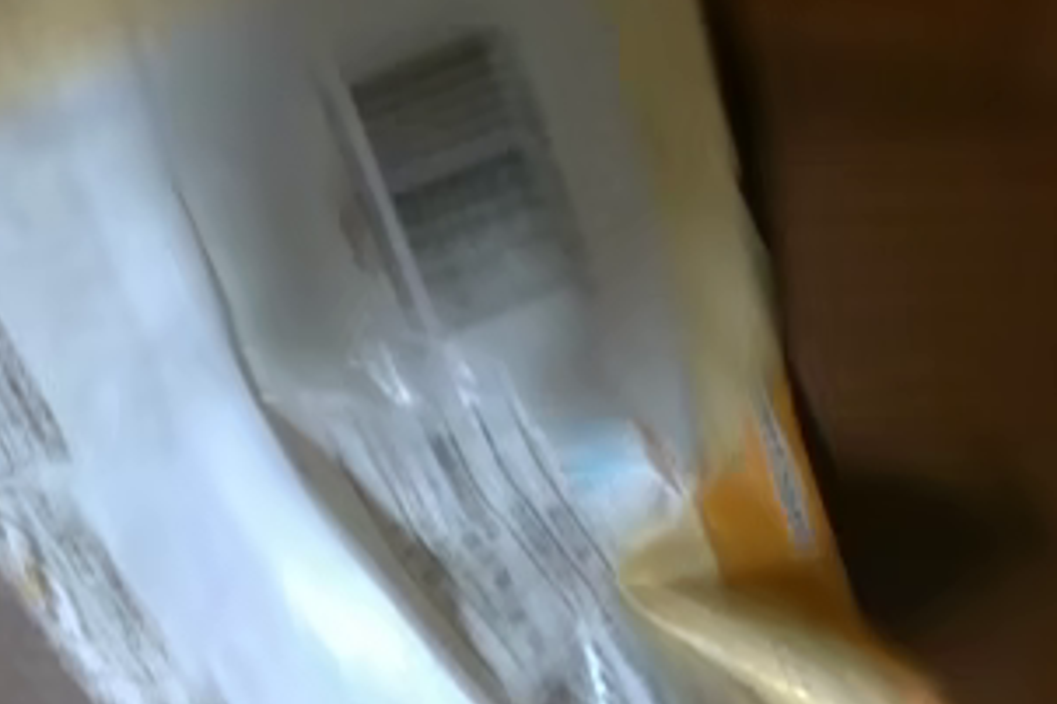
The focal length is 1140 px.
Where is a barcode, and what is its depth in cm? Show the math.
Location: (446, 110)
Endpoints: (425, 54), (512, 306)
Apparent size = sqrt((512 - 425)^2 + (306 - 54)^2) = 267 px
Physical size ≈ 3.3 cm
Depth = focal length * physical size / apparent size = 1140 * 3.3 / 267 = 14.1 cm
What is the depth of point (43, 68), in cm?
13.6
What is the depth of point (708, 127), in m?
0.15
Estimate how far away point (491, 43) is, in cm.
13.6
